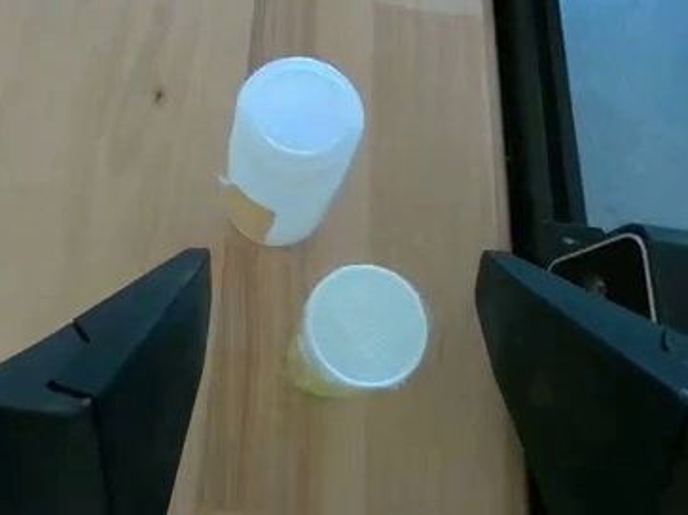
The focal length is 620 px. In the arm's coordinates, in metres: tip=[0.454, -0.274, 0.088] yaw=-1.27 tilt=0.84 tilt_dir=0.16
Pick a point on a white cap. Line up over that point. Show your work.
White cap: at (364, 334)
Spot straight below the gripper: (318, 320)
Gap right in the picture ~ 0.010 m
Gap up in the picture ~ -0.003 m
Picture right, in the arm's axes = (cos(yaw), sin(yaw)) = (cos(-1.27), sin(-1.27)) = (0.296, -0.955)
Picture up, in the arm's axes = (-sin(yaw), cos(yaw)) = (0.955, 0.296)
Move = gap right * picture right + gap up * picture up = 0.010 * (0.296, -0.955) + (-0.003) * (0.955, 0.296) = (0.000, -0.010) m
New position = tip + move = (0.454, -0.274) + (0.000, -0.010) = (0.454, -0.284) m
Length of the move = sqrt(0.000**2 + (-0.010)**2) = 0.010 m
Already lined up (within 0.02 m)? 0.010 < 0.02, so yes
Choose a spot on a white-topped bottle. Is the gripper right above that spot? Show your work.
White-topped bottle: at (296, 125)
Spot straight below the gripper: (318, 320)
Gap right in the picture ~ -0.005 m
Gap up in the picture ~ 0.047 m
Picture right, in the arm's axes = (cos(yaw), sin(yaw)) = (cos(-1.27), sin(-1.27)) = (0.296, -0.955)
Picture up, in the arm's axes = (-sin(yaw), cos(yaw)) = (0.955, 0.296)
Move = gap right * picture right + gap up * picture up = -0.005 * (0.296, -0.955) + 0.047 * (0.955, 0.296) = (0.043, 0.019) m
New position = tip + move = (0.454, -0.274) + (0.043, 0.019) = (0.497, -0.255) m
Length of the move = sqrt(0.043**2 + 0.019**2) = 0.047 m
Lined up (within 0.02 m)? 0.047 >= 0.02, so no
